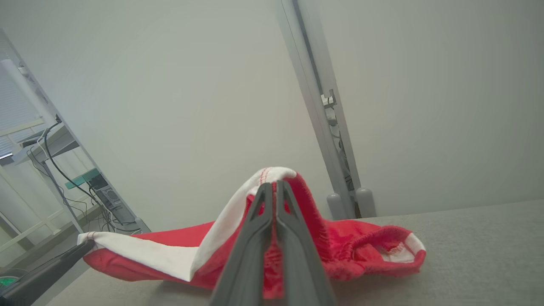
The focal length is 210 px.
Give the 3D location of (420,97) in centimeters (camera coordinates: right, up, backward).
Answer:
(29.0, 10.7, -40.4)

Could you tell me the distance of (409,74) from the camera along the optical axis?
39.2 cm

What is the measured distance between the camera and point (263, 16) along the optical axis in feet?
1.417

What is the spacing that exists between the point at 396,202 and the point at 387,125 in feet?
0.702

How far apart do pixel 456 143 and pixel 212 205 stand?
2.401 ft

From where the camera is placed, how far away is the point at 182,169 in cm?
74.0

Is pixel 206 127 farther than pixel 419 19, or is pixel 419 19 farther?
pixel 206 127

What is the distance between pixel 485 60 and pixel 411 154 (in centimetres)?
21.1

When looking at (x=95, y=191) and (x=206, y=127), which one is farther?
(x=95, y=191)

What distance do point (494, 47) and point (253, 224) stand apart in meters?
0.499

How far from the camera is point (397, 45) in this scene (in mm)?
379

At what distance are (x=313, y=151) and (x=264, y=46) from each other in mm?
274

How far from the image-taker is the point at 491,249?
19.6 centimetres

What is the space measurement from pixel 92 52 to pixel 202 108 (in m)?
0.400

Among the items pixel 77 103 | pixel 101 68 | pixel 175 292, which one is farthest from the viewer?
pixel 77 103

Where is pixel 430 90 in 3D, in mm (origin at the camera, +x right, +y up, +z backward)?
(303, 117, -392)

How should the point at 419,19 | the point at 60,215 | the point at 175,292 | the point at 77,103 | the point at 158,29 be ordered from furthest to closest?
the point at 60,215
the point at 77,103
the point at 158,29
the point at 419,19
the point at 175,292

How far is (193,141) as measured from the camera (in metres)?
0.660

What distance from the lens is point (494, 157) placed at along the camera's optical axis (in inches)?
15.93

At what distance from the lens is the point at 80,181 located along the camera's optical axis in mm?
1188

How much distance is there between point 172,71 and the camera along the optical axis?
0.565 metres

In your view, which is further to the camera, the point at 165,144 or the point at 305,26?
the point at 165,144

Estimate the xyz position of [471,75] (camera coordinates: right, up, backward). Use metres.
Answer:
(0.356, 0.137, -0.358)
